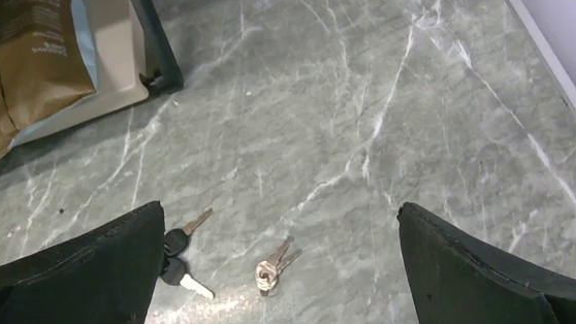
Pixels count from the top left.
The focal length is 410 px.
- lateral correction for the keys at column 273, row 266: left
